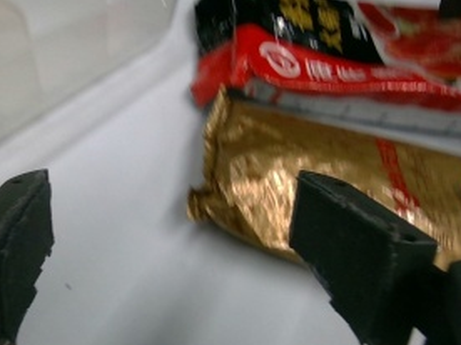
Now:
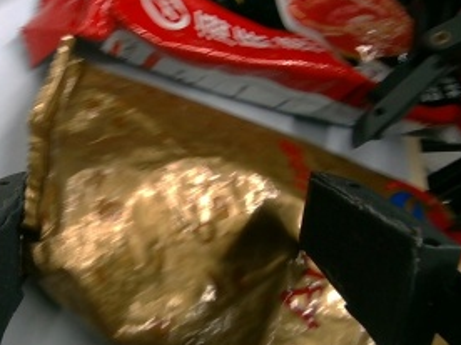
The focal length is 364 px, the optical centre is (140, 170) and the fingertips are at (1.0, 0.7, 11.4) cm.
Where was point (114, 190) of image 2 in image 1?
[255, 169]
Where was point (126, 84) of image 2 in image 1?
[260, 112]
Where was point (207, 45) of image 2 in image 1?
[316, 83]
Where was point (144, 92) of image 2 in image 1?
[272, 116]
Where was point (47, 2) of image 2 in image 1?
[202, 67]
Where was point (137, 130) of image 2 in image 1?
[267, 136]
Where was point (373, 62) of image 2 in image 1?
out of view
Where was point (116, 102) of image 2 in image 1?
[253, 122]
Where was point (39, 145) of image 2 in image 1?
[210, 148]
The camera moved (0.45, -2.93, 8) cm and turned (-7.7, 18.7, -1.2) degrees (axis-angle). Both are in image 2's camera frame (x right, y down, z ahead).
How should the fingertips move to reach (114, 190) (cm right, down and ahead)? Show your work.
In image 1: (255, 169)
Lens distortion: small
With the camera's turn undone = (255, 169) rotated by (7.7, -18.7, 1.2) degrees = (133, 122)
Shift in y = 122 − 190 = -68 px
Pixels from centre = 122 − 170 = -48 px
Depth = (focal length × move down − pixels from centre × move ahead) / shift = (364 × (-2.93) − (-48) × 8) / (-68) = (-1066.52 − (-384)) / (-68) = -682.52 / (-68) = 10.0 cm
Right of the camera = (x − centre x) × depth / focal length = (114 − 140) × 10.0 / 364 = -0.7 cm
Down from the camera = (y − centre y) × depth / focal length = (190 − 170) × 10.0 / 364 = 0.5 cm
Offset = (right, down, depth) − fingertips = (-0.7, 0.5, 10.0) − (1.0, 0.7, 11.4) = (-1.7, -0.2, -1.4) cm
Between the fingers? yes
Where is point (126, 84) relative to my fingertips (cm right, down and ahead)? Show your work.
In image 1: (260, 112)
Lens distortion: small
With the camera's turn undone = (260, 112) rotated by (7.7, -18.7, 1.2) degrees = (140, 66)
Shift in y = 66 − 84 = -18 px
Pixels from centre = 66 − 170 = -104 px
Depth = (focal length × move down − pixels from centre × move ahead) / shift = (364 × (-2.93) − (-104) × 8) / (-18) = (-1066.52 − (-832)) / (-18) = -234.52 / (-18) = 13.0 cm
Right of the camera = (x − centre x) × depth / focal length = (126 − 140) × 13.0 / 364 = -0.5 cm
Down from the camera = (y − centre y) × depth / focal length = (84 − 170) × 13.0 / 364 = -3.1 cm
Offset = (right, down, depth) − fingertips = (-0.5, -3.1, 13.0) − (1.0, 0.7, 11.4) = (-1.5, -3.8, 1.6) cm
Between the fingers? no
